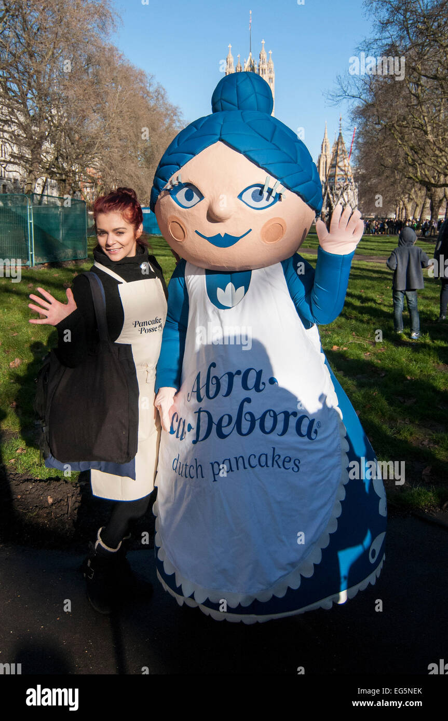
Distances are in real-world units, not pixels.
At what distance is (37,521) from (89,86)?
2079 centimetres

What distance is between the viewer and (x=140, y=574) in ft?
10.2

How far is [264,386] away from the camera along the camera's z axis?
90.7 inches

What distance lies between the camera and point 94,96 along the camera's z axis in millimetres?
20969

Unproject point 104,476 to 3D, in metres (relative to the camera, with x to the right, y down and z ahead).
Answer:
(-0.59, 0.57, 2.69)

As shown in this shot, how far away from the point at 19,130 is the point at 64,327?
2247cm

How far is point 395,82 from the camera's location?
18.3 m

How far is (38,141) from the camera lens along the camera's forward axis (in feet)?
67.8

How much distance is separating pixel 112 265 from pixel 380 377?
4.79 metres

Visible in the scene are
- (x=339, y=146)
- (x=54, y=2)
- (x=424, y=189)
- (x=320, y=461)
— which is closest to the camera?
(x=320, y=461)

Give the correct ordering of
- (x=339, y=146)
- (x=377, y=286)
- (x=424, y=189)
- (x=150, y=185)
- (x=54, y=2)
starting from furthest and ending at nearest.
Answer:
(x=424, y=189) → (x=150, y=185) → (x=54, y=2) → (x=377, y=286) → (x=339, y=146)

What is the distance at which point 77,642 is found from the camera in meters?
2.62

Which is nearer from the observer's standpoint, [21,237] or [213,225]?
[213,225]

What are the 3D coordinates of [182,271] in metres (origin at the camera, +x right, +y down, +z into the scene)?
(-0.20, -0.44, 2.66)

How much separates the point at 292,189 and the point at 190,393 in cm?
100

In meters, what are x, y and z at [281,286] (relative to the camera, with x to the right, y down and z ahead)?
(0.26, -0.33, 2.44)

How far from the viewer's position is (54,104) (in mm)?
19875

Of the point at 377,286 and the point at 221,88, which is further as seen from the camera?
the point at 377,286

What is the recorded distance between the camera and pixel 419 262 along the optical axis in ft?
27.9

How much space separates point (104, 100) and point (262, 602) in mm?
23497

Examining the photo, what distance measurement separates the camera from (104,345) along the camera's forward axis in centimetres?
258

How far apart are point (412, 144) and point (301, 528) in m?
20.3

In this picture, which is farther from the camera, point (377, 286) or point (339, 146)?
point (377, 286)
